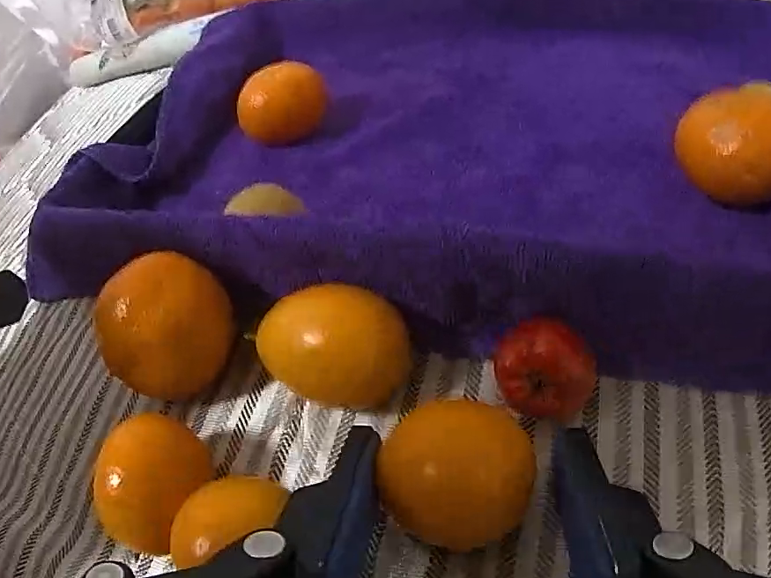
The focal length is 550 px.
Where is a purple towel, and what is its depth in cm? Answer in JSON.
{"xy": [546, 120], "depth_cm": 21.4}
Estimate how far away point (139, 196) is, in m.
0.207
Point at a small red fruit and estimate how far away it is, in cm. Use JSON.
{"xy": [544, 366], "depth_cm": 12.2}
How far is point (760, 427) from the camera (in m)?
0.123
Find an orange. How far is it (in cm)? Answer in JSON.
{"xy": [455, 472], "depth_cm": 9.8}
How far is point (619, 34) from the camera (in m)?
0.249
